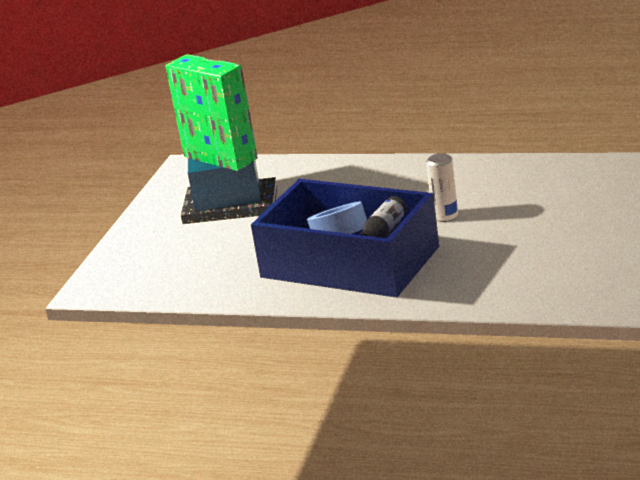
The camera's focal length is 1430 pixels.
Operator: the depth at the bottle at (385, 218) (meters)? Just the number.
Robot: 2.72
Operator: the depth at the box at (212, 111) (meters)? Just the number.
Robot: 2.96
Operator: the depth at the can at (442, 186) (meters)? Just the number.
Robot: 2.87
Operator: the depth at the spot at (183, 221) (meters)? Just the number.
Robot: 3.06
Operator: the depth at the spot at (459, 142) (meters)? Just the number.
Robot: 4.99
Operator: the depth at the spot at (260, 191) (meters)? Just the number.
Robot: 3.11
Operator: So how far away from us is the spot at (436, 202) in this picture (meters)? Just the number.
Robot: 2.89
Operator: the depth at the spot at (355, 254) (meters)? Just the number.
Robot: 2.67
